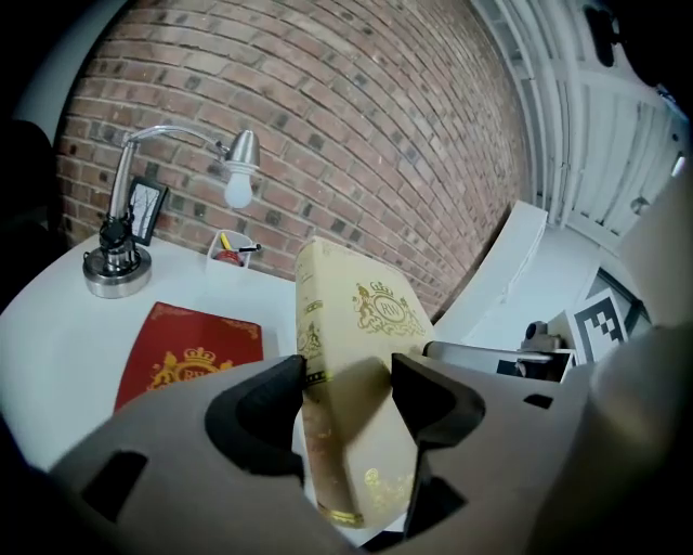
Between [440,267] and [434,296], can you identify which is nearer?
[440,267]

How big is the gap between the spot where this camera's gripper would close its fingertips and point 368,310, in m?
0.03

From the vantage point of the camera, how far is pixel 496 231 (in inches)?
40.15

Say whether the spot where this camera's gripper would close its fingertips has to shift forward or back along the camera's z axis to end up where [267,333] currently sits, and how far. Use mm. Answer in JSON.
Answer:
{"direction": "forward", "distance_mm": 190}

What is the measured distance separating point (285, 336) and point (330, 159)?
45.6 centimetres

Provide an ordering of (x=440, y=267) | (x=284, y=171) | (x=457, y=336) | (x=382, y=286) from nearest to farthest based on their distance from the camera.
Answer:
1. (x=382, y=286)
2. (x=284, y=171)
3. (x=440, y=267)
4. (x=457, y=336)

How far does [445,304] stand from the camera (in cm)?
122.3

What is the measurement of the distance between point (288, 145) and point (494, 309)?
1635 mm

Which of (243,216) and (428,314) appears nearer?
(243,216)

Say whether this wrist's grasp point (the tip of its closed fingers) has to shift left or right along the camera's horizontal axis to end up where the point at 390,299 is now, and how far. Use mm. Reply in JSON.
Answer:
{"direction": "right", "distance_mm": 29}

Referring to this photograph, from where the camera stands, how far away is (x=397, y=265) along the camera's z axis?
0.72m

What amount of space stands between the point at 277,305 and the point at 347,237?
1.006ft

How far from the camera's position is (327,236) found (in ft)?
1.67

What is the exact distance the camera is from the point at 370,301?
124 mm

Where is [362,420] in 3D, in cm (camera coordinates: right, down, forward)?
(0.8, 7.8, 7.2)

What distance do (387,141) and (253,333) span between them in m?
0.60

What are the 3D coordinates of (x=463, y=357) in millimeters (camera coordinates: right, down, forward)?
(95, 65, 108)

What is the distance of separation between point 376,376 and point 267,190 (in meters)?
0.45

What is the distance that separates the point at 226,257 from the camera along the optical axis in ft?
1.05

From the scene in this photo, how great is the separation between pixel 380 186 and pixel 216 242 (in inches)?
19.66

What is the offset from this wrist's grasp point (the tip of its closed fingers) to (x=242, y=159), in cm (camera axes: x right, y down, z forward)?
(-16.8, -23.2, 8.3)

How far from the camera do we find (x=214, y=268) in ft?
0.97

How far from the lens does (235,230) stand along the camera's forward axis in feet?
1.25

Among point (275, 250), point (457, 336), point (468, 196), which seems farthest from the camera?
point (457, 336)

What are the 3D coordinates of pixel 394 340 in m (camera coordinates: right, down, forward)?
(0.036, 0.048, 0.114)

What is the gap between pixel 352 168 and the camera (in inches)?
16.62

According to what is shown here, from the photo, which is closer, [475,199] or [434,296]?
[475,199]
